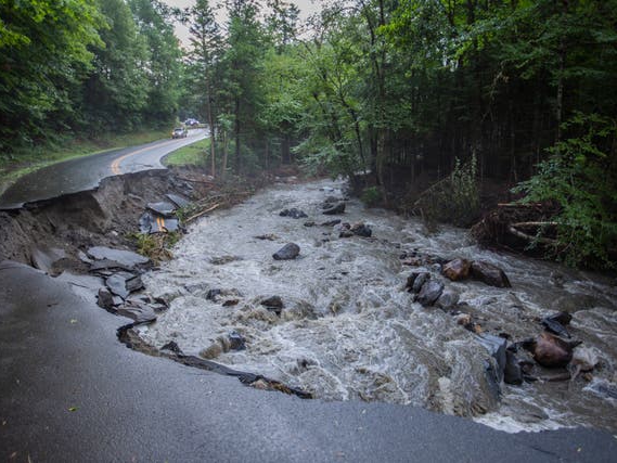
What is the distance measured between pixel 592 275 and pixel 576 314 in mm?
2550

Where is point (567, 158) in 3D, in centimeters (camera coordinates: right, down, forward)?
(600, -168, 764)

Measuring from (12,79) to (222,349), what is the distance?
15.9 meters

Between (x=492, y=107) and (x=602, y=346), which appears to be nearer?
(x=602, y=346)

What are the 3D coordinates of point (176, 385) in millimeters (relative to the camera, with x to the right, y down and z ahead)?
(-1401, 1629, 3460)

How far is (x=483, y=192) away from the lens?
12.3 metres

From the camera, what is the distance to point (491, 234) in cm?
995

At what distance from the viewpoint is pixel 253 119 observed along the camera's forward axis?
71.5 ft

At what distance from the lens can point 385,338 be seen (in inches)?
209

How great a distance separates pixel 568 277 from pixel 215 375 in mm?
8436

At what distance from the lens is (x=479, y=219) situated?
1153 centimetres

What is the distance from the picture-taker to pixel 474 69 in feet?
40.8

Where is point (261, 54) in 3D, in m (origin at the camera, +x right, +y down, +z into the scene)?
(-2.91, -10.97, 20.36)

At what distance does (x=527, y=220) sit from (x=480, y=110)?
216 inches

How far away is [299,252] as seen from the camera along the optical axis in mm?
10155

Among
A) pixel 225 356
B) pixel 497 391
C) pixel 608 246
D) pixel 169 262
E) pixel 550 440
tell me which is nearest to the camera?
pixel 550 440

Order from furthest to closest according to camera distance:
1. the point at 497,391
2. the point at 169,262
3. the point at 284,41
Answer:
the point at 284,41, the point at 169,262, the point at 497,391

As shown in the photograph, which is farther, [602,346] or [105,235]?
[105,235]

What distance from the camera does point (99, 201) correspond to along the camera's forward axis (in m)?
10.6

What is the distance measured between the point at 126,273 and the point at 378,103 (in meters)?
12.2

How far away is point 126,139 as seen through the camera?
102 feet

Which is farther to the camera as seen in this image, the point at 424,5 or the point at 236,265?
the point at 424,5

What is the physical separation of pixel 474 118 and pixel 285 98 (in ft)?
34.9
